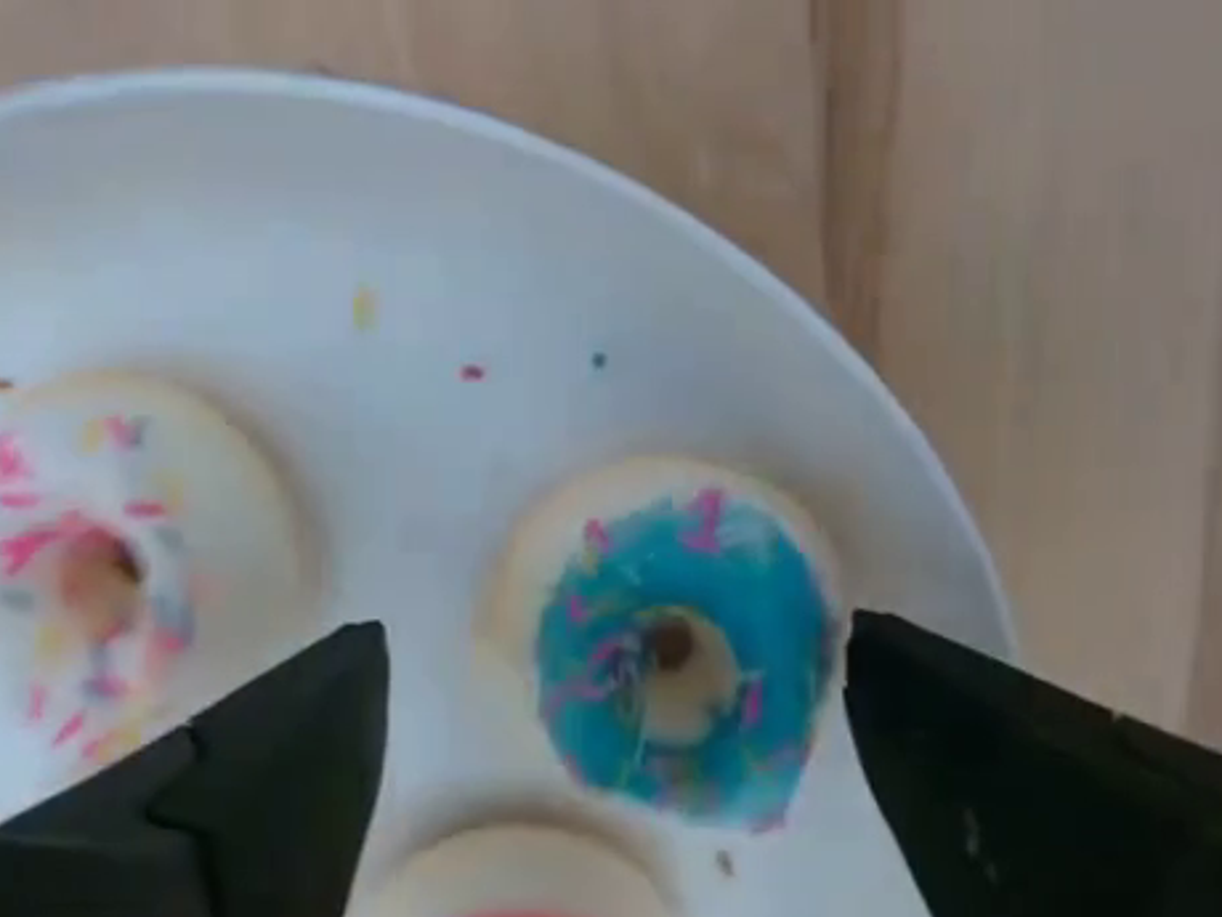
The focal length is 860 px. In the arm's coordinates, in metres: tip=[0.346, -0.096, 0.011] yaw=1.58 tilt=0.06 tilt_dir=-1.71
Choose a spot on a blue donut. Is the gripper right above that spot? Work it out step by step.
Blue donut: at (697, 559)
Spot straight below the gripper: (610, 637)
Gap right in the picture: about 0.010 m
Gap up in the picture: about 0.011 m
Picture right, in the arm's axes = (cos(yaw), sin(yaw)) = (cos(1.58), sin(1.58)) = (-0.009, 1.000)
Picture up, in the arm's axes = (-sin(yaw), cos(yaw)) = (-1.000, -0.009)
Move = gap right * picture right + gap up * picture up = 0.010 * (-0.009, 1.000) + 0.011 * (-1.000, -0.009) = (-0.011, 0.010) m
Goal = tip + move = (0.346, -0.096) + (-0.011, 0.010) = (0.335, -0.086) m
Length of the move = sqrt((-0.011)^2 + 0.010^2) = 0.015 m
Lined up (within 0.02 m)? 0.015 < 0.02, so yes
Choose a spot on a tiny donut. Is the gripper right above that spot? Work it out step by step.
Tiny donut: at (662, 612)
Spot straight below the gripper: (610, 637)
Gap right in the picture: about 0.006 m
Gap up in the picture: about 0.003 m
Picture right, in the arm's axes = (cos(yaw), sin(yaw)) = (cos(1.58), sin(1.58)) = (-0.009, 1.000)
Picture up, in the arm's axes = (-sin(yaw), cos(yaw)) = (-1.000, -0.009)
Move = gap right * picture right + gap up * picture up = 0.006 * (-0.009, 1.000) + 0.003 * (-1.000, -0.009) = (-0.003, 0.006) m
Goal = tip + move = (0.346, -0.096) + (-0.003, 0.006) = (0.343, -0.090) m
Length of the move = sqrt((-0.003)^2 + 0.006^2) = 0.007 m
Lined up (within 0.02 m)? 0.007 < 0.02, so yes
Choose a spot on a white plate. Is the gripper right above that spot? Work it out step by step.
White plate: at (147, 221)
Spot straight below the gripper: (610, 637)
Gap right in the picture: about -0.058 m
Gap up in the picture: about 0.051 m
Picture right, in the arm's axes = (cos(yaw), sin(yaw)) = (cos(1.58), sin(1.58)) = (-0.009, 1.000)
Picture up, in the arm's axes = (-sin(yaw), cos(yaw)) = (-1.000, -0.009)
Move = gap right * picture right + gap up * picture up = -0.058 * (-0.009, 1.000) + 0.051 * (-1.000, -0.009) = (-0.050, -0.058) m
Goal = tip + move = (0.346, -0.096) + (-0.050, -0.058) = (0.296, -0.154) m
Length of the move = sqrt((-0.050)^2 + (-0.058)^2) = 0.077 m
Lined up (within 0.02 m)? 0.077 >= 0.02, so no
